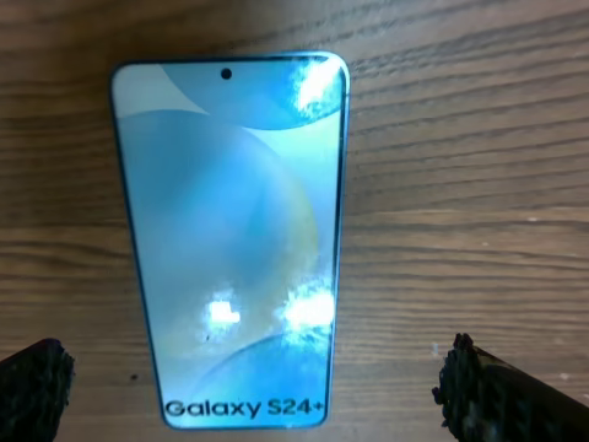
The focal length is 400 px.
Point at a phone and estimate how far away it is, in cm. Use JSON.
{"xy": [230, 123], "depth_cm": 12.9}
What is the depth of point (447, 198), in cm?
15.0
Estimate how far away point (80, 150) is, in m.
0.14
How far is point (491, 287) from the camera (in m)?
0.17
